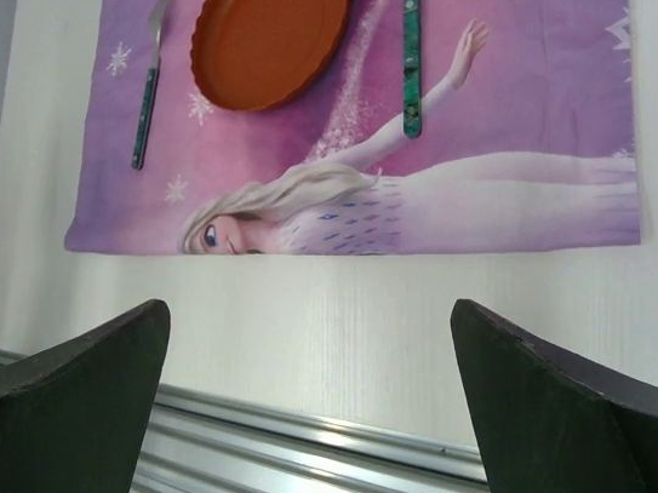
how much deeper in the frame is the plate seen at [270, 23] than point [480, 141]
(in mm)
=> 114
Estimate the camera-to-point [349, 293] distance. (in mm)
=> 368
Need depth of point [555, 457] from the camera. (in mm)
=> 87
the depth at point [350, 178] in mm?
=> 374
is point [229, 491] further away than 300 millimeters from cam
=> yep
